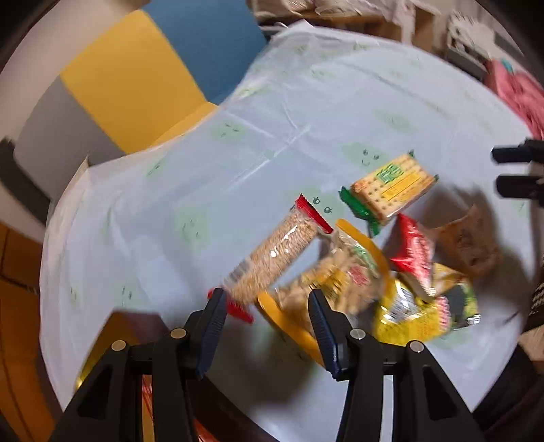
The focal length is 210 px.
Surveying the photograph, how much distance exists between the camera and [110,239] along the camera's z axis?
25.0 cm

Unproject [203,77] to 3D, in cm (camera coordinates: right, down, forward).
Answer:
(-24.3, -61.0, 59.5)

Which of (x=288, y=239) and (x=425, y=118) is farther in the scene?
(x=425, y=118)

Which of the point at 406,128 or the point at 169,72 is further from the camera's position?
the point at 169,72

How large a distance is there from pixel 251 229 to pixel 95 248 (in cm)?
27.3

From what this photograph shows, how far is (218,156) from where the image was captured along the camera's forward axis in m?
0.253

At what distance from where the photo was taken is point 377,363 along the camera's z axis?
57 millimetres

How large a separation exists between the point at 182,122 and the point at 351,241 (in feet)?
2.585

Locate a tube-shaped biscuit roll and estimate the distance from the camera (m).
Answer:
[275, 258], 0.162 m

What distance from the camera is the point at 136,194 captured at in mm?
269

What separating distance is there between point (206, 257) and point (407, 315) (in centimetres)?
18.4

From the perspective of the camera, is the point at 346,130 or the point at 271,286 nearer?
the point at 271,286

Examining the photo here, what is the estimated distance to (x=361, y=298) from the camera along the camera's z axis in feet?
0.427

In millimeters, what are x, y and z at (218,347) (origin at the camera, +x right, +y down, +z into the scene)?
(-44, 101, 167)

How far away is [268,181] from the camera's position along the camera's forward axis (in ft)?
0.721

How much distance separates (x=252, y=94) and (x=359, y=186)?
26.1 cm

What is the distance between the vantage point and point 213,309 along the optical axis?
9.3cm

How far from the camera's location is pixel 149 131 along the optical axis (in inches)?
24.83
